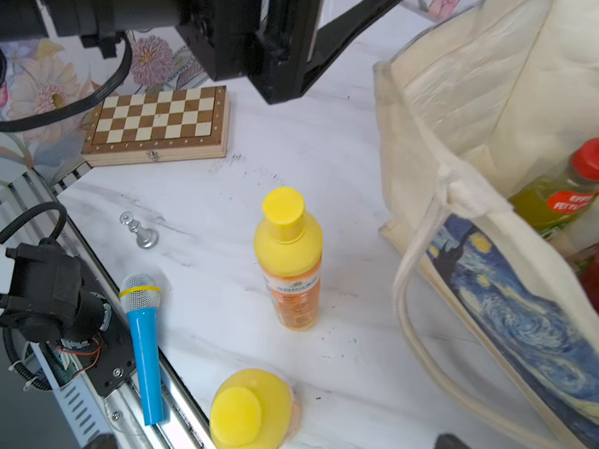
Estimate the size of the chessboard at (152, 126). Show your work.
True size ≈ 24.5 cm
Edge pixels: (87, 131), (228, 121)
Apparent size = √((228 - 87)² + (131 - 121)²) = 141 px
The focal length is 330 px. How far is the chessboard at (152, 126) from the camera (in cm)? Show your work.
Distance from the camera = focal length · true size / apparent size = 330 · 24.5 / 141 = 57.3 cm
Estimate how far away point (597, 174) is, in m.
0.251
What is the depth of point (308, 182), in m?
0.503
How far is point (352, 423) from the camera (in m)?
0.376
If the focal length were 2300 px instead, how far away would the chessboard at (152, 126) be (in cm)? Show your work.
Distance from the camera = focal length · true size / apparent size = 2300 · 24.5 / 141 = 399.6 cm
